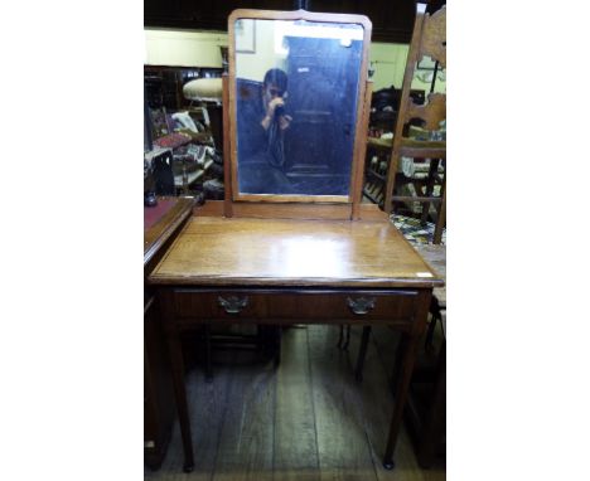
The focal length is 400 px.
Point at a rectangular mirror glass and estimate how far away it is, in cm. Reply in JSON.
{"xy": [295, 107], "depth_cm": 131.4}
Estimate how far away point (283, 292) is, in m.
1.061
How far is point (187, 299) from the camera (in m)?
1.059
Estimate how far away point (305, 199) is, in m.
1.390
